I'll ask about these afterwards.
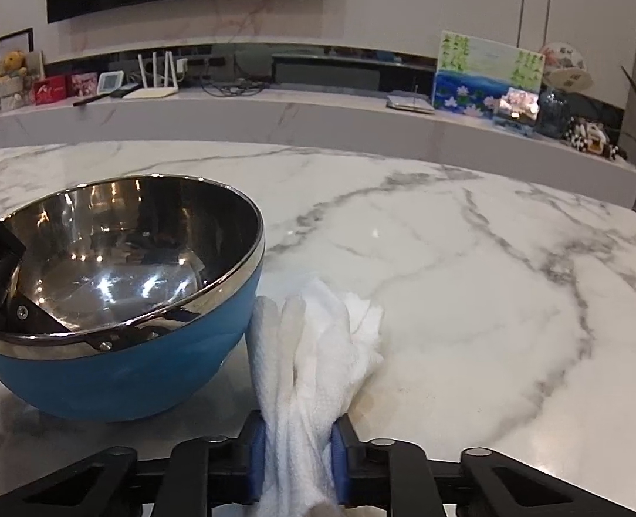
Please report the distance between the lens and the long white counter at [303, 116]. 1.42 m
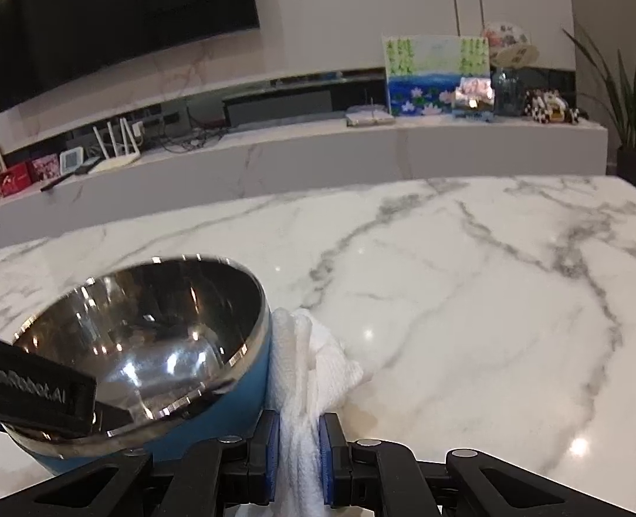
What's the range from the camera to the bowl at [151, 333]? 0.22 m
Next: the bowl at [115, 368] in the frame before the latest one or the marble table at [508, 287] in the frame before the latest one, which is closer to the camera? the bowl
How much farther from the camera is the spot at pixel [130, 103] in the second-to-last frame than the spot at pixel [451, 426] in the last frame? 1.29 m
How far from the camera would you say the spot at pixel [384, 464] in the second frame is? 0.08 m
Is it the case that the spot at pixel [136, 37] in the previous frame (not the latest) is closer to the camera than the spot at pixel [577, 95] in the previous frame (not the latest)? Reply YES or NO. NO
